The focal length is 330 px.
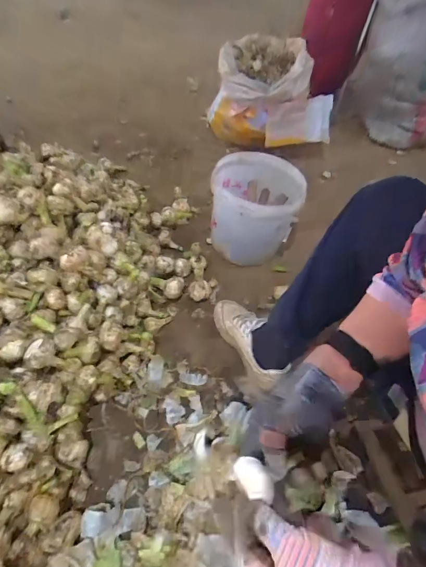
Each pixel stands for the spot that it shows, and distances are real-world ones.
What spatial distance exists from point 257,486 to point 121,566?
33.2cm

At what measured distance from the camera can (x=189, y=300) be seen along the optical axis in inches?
33.67

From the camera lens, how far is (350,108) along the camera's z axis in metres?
1.30

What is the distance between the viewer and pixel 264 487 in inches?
13.39

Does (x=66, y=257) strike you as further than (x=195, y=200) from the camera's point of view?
No

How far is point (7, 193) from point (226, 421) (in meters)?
0.71

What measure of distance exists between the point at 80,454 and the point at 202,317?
0.39m

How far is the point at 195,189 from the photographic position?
126.2cm

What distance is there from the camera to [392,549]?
1.737 feet

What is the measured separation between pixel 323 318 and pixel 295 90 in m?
0.75

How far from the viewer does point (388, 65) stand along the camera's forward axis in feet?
3.83

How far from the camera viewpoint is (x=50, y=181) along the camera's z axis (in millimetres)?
809

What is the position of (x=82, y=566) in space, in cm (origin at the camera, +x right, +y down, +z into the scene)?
(-20.1, 43.6, 50.8)

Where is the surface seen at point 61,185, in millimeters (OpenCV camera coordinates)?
(-358, -231, 780)

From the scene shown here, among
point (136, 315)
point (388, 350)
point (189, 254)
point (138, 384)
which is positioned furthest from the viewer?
point (189, 254)

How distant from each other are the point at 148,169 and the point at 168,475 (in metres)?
0.96

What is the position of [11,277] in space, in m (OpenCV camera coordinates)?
(-0.391, -0.012, 0.638)

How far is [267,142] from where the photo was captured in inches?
44.76

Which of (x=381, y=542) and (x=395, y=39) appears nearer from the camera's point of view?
(x=381, y=542)

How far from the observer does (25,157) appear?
2.820 feet

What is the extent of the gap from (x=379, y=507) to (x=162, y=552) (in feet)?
1.24

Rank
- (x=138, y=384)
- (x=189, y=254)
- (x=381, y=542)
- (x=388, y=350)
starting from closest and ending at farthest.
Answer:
(x=388, y=350) → (x=381, y=542) → (x=138, y=384) → (x=189, y=254)

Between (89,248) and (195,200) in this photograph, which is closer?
(89,248)
